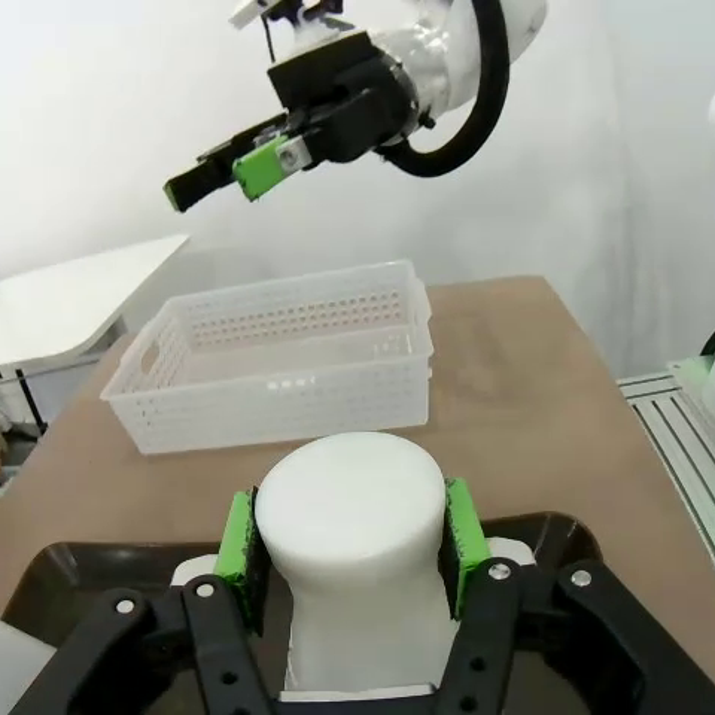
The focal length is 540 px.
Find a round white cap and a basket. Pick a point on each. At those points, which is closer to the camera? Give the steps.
Round white cap: at (350, 510), depth: about 13.0 cm
Basket: at (331, 386), depth: about 42.1 cm
Compare the depths: 13.0 < 42.1
Answer: round white cap
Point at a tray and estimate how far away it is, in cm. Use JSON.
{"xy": [69, 574], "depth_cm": 34.4}
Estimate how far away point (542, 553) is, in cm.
30.2
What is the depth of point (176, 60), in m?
1.147
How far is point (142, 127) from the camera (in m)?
1.242
